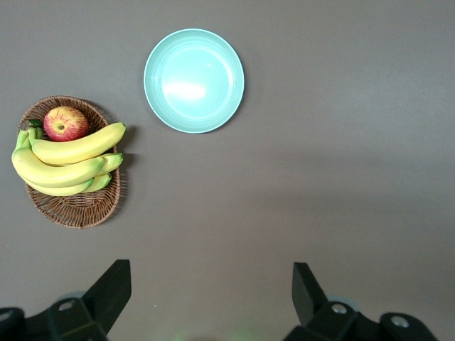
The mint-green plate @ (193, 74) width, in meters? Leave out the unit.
0.197
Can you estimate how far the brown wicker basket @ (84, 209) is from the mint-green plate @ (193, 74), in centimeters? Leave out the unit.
38.0
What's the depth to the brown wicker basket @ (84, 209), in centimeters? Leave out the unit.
60.7
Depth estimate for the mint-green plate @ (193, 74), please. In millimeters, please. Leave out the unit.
554
